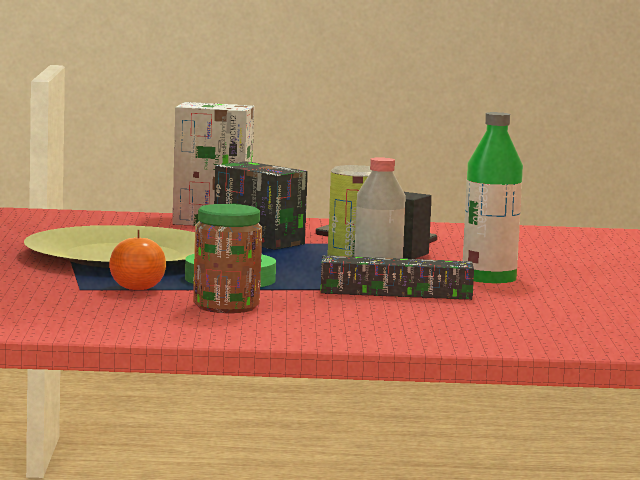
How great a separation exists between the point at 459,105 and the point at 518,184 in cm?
331.4

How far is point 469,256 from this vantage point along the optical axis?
8.252 feet

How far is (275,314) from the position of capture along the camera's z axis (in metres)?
2.289

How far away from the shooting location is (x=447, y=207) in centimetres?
583.6

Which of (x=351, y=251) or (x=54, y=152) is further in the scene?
(x=54, y=152)

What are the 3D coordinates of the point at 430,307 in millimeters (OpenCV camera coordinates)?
(127, 78, 2356)

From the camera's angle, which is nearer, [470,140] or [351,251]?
[351,251]

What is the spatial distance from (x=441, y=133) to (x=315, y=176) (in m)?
0.427

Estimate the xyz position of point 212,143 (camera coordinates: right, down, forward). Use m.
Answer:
(-0.147, -0.132, 2.796)

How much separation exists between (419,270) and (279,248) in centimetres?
32.3

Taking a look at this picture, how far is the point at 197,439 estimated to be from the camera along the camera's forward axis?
434.8cm

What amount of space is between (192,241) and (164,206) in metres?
2.731

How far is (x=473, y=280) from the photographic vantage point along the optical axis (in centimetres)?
239.5

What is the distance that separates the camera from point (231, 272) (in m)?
2.271

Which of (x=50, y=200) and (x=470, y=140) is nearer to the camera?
(x=50, y=200)

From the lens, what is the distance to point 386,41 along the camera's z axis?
5.627m

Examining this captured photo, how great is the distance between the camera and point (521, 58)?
5.883 m
